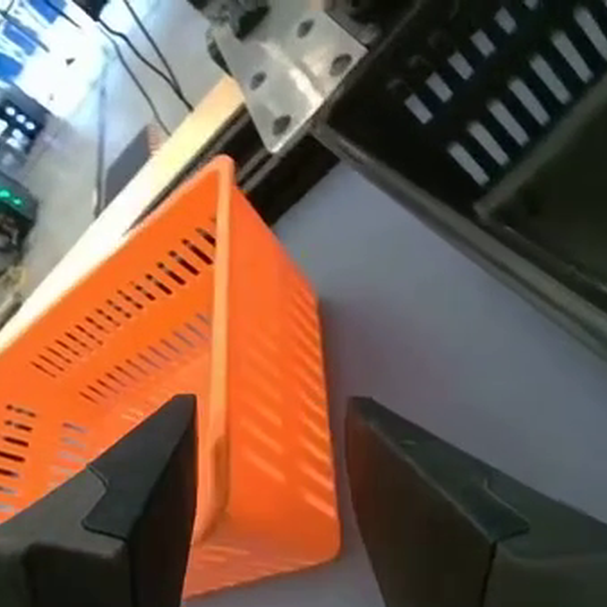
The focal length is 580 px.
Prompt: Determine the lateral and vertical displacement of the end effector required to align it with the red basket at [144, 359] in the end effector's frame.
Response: Left by 4.3 centimetres, down by 4.1 centimetres.

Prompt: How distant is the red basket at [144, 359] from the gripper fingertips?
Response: Roughly 14.3 centimetres.

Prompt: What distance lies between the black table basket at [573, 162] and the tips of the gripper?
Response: Roughly 10.5 centimetres.

